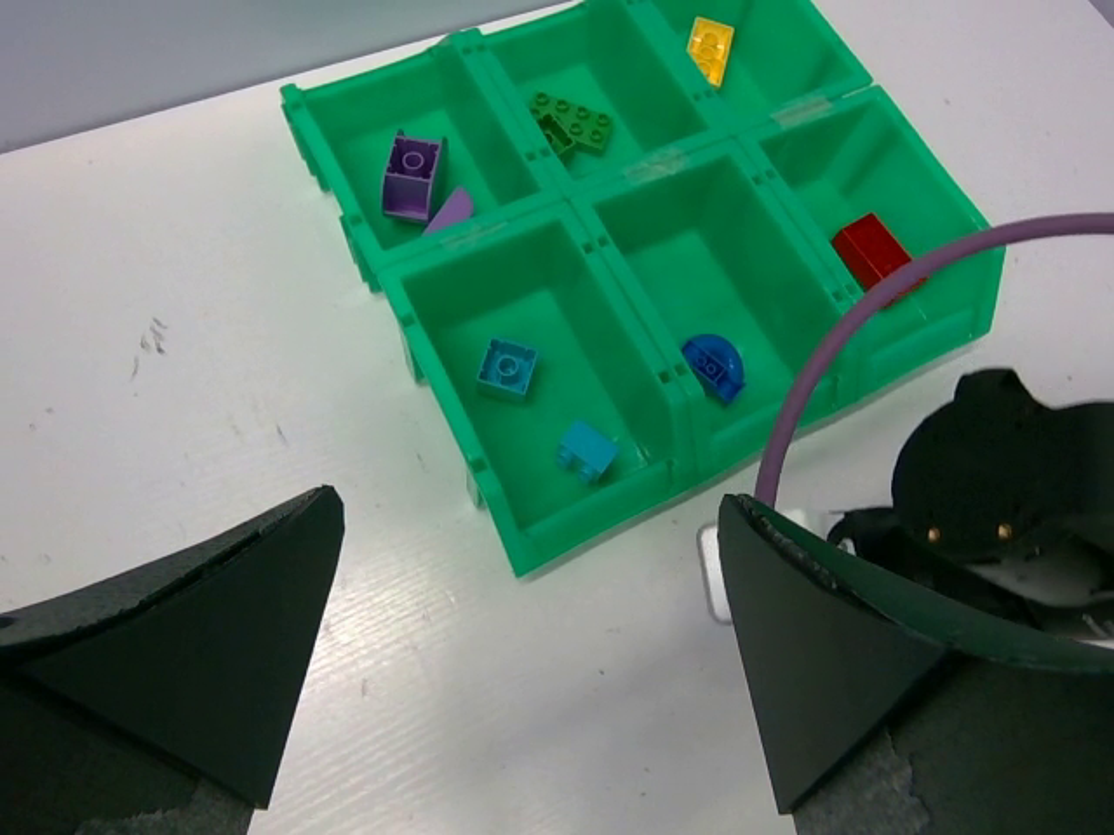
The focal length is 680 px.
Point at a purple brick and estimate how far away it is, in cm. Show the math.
Position in the image: (415, 157)
Opposite edges: (402, 218), (418, 140)
Apparent span = √((418 − 402)² + (218 − 140)²) = 80 px
Physical span ≈ 5.2 cm
Distance from the camera = focal length × physical span / apparent span = 680 × 5.2 / 80 = 44.2 cm
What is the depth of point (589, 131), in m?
0.503
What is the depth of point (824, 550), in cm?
10.6
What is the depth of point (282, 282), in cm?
45.2
